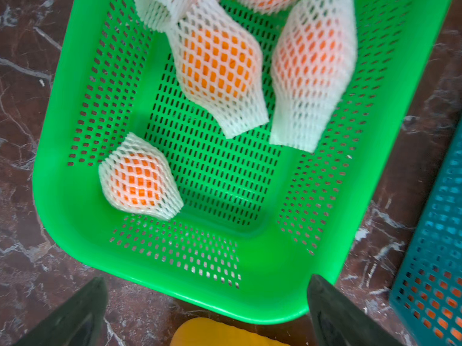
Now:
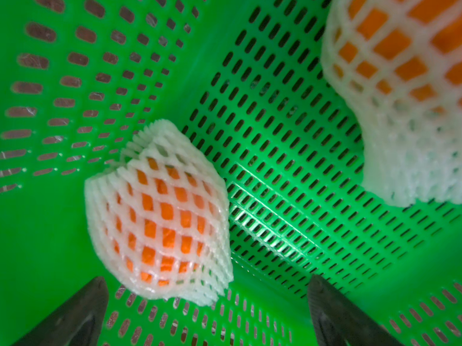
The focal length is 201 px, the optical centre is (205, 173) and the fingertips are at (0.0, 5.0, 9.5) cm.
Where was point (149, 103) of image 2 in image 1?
[123, 126]
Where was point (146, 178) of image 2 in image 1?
[120, 158]
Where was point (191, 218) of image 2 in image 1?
[141, 170]
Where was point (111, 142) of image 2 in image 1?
[108, 146]
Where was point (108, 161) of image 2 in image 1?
[107, 154]
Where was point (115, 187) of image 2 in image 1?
[109, 163]
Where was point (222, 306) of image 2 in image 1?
[186, 233]
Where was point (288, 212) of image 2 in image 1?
[210, 169]
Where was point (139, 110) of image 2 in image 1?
[119, 130]
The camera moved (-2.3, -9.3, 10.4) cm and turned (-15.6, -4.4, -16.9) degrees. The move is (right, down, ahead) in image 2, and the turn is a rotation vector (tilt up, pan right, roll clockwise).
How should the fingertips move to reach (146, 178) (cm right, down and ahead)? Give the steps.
In image 1: (120, 158)
Lens distortion: small
With the camera's turn undone = (120, 158) rotated by (15.6, 4.4, 16.9) degrees = (148, 79)
Parallax in y = 79 - 178 = -99 px
Pixels from centre = 79 - 173 = -94 px
Depth = (focal length * move down - pixels from centre * move ahead) / parallax = (201 * (-9.3) - (-94) * 10.4) / (-99) = (-1869.3 - (-977.6)) / (-99) = -891.7 / (-99) = 9.0 cm
Right of the camera = (x - centre x) * depth / focal length = (146 - 205) * 9.0 / 201 = -2.6 cm
Down from the camera = (y - centre y) * depth / focal length = (178 - 173) * 9.0 / 201 = 0.2 cm
From the fingertips = (right, down, depth) - fingertips = (-2.6, 0.2, 9.0) - (0.0, 5.0, 9.5) = (-2.6, -4.8, -0.5) cm
Would closing now pinch that exact spot? no
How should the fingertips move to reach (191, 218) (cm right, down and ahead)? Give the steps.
In image 1: (141, 170)
Lens distortion: small
With the camera's turn undone = (141, 170) rotated by (15.6, 4.4, 16.9) degrees = (166, 98)
Parallax in y = 98 - 218 = -120 px
Pixels from centre = 98 - 173 = -75 px
Depth = (focal length * move down - pixels from centre * move ahead) / parallax = (201 * (-9.3) - (-75) * 10.4) / (-120) = (-1869.3 - (-780)) / (-120) = -1089.3 / (-120) = 9.1 cm
Right of the camera = (x - centre x) * depth / focal length = (191 - 205) * 9.1 / 201 = -0.6 cm
Down from the camera = (y - centre y) * depth / focal length = (218 - 173) * 9.1 / 201 = 2.0 cm
From the fingertips = (right, down, depth) - fingertips = (-0.6, 2.0, 9.1) - (0.0, 5.0, 9.5) = (-0.6, -3.0, -0.4) cm
Would closing now pinch that exact spot? no
